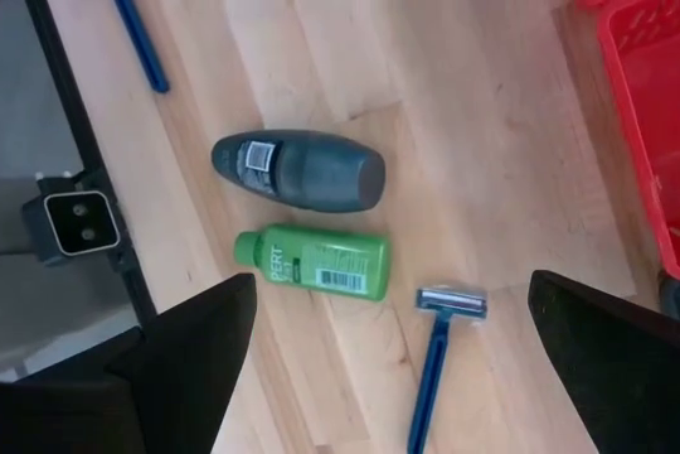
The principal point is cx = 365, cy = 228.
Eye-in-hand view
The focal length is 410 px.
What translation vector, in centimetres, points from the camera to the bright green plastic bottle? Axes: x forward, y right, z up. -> (23.8, -1.5, -2.2)
